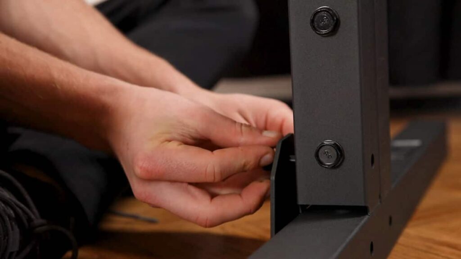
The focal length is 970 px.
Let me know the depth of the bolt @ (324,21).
approximately 26.8 inches

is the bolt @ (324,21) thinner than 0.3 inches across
no

